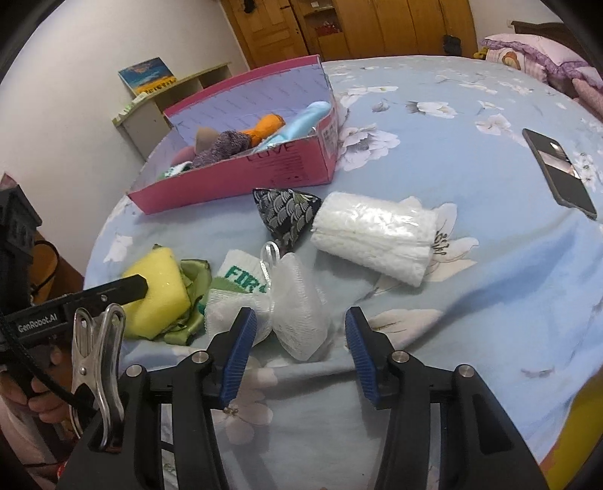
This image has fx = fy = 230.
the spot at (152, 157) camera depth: 11.3 in
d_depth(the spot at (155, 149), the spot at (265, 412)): 7.6 in
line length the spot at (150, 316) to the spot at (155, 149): 11.5 in
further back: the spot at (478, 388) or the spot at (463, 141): the spot at (463, 141)
